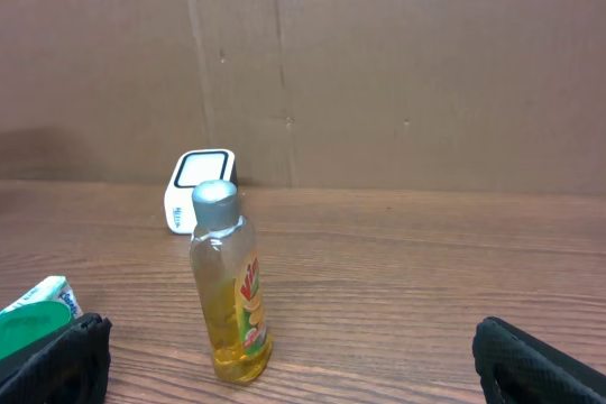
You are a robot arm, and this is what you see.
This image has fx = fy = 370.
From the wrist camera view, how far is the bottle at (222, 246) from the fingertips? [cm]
My estimate: 16.3 cm.
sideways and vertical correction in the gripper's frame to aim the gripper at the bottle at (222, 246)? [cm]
The gripper should go 5.4 cm to the left and 6.1 cm down.
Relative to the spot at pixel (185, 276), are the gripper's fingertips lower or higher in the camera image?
In the camera image, the gripper's fingertips appear lower than the spot at pixel (185, 276).
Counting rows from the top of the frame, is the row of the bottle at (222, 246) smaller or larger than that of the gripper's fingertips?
The row number is smaller for the bottle at (222, 246).
